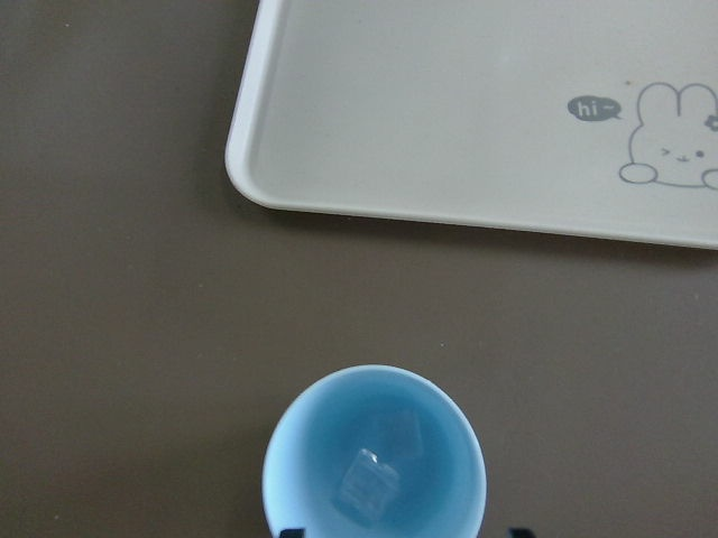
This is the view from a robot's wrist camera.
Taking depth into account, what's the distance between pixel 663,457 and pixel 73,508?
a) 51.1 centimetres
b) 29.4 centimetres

b)

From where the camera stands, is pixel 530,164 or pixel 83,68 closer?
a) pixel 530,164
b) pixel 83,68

a)

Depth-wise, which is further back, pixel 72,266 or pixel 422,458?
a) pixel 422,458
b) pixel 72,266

b)

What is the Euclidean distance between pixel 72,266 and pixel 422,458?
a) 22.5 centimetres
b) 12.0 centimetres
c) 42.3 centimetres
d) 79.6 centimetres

a)

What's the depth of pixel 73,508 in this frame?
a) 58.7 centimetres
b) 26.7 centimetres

b)

